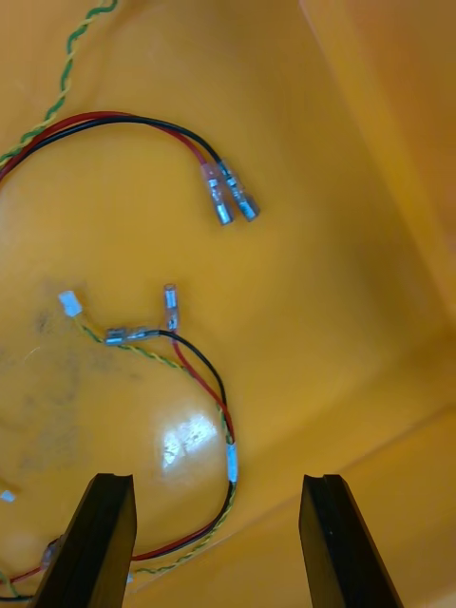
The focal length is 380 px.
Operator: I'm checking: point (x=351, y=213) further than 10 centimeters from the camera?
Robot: Yes
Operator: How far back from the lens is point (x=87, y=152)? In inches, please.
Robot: Approx. 4.8 inches
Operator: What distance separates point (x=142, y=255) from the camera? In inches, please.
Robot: Approx. 5.4 inches
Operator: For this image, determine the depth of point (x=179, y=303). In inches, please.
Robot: Approx. 5.8 inches
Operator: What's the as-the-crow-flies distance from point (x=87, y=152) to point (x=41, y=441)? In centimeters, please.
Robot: Approx. 12.4 centimeters
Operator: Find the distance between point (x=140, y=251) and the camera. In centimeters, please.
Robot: Approx. 13.7 centimeters
